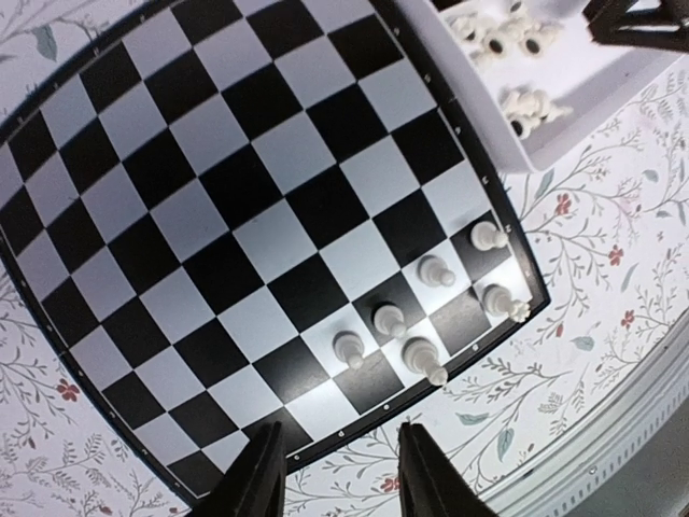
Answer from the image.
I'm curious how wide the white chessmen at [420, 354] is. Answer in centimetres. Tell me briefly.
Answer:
Somewhere near 1.6 centimeters.
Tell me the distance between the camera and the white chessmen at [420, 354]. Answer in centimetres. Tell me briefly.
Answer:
Roughly 19.0 centimeters from the viewpoint.
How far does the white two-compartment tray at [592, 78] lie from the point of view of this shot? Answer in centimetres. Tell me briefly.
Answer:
Roughly 20.9 centimeters from the viewpoint.
